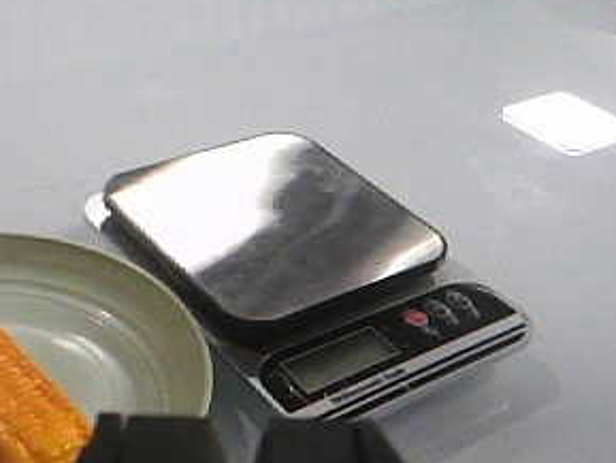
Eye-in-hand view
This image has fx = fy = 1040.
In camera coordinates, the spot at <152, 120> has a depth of 682 mm.
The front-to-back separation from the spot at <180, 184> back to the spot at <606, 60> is 309 mm.
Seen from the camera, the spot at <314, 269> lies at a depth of 497 mm.
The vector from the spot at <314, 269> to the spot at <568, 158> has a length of 278 mm.
